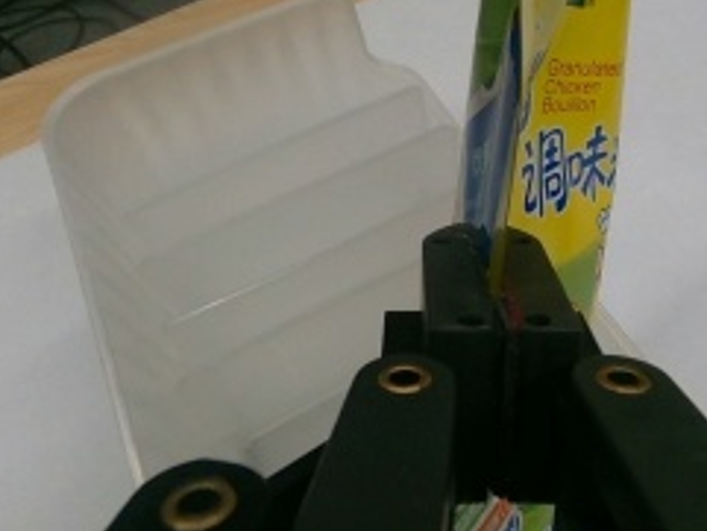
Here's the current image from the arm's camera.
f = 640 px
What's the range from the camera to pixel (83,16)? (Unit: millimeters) 1448
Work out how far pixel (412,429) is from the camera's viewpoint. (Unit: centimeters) 6.5
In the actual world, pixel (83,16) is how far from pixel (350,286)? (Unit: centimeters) 145.6
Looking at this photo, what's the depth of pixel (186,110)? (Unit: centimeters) 25.7
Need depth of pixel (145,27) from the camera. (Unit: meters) 0.425
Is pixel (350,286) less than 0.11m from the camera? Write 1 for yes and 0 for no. 0
